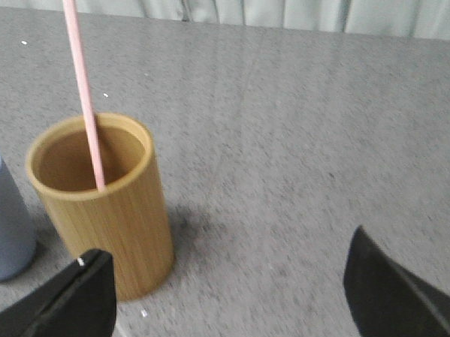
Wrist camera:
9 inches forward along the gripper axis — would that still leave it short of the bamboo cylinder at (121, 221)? No
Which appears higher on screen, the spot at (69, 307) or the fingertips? The fingertips
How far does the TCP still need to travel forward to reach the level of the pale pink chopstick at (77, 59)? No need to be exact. 7 inches
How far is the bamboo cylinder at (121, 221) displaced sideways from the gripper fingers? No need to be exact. Left 3 inches
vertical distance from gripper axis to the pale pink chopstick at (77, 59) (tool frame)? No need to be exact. Up 2 inches
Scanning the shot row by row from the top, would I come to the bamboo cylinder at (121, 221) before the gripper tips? Yes
